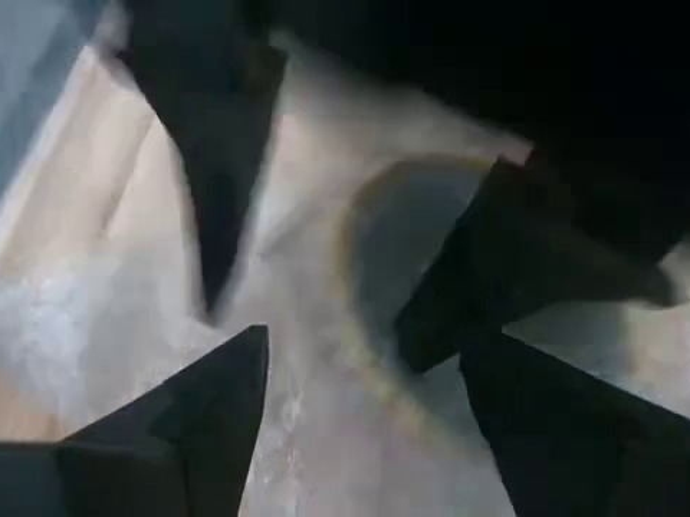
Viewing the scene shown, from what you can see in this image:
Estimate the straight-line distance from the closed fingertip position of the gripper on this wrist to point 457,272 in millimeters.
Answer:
50

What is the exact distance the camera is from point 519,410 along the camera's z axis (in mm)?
82

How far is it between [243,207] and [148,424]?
0.082 meters

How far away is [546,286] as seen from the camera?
12.9 cm

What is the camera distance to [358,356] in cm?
19.8

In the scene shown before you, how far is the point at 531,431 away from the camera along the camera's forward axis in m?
0.079

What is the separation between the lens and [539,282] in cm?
13.0

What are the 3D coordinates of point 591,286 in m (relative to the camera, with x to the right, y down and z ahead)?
(0.064, 0.007, 0.124)

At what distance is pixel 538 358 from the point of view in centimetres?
8.6

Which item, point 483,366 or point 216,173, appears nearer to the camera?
point 483,366

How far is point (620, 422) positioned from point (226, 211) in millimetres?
105

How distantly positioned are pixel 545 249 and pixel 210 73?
0.093 m

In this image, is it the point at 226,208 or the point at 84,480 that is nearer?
the point at 84,480

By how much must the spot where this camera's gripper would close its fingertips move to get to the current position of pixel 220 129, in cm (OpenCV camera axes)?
(-3.5, -5.1, 0.4)

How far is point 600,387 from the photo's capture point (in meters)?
0.074

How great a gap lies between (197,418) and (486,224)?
100mm

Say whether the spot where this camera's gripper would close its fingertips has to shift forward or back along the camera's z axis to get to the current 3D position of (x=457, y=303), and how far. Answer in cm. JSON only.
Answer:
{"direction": "forward", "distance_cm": 4.0}

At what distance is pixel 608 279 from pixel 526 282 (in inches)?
0.78

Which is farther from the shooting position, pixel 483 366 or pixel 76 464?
pixel 483 366

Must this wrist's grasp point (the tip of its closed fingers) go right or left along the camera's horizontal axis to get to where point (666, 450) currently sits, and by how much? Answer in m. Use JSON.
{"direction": "right", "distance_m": 0.033}

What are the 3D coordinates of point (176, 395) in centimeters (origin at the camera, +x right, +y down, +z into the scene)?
(-2.5, 2.0, 6.8)

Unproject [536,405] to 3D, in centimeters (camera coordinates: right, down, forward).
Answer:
(3.1, 2.4, 7.7)

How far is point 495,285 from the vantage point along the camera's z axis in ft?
0.455

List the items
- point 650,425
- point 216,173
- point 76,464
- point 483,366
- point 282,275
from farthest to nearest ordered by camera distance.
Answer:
1. point 282,275
2. point 216,173
3. point 483,366
4. point 650,425
5. point 76,464

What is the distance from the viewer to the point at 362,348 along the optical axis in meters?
0.200

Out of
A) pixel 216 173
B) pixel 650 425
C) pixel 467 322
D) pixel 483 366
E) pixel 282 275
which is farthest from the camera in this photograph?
pixel 282 275

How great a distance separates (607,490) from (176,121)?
109mm
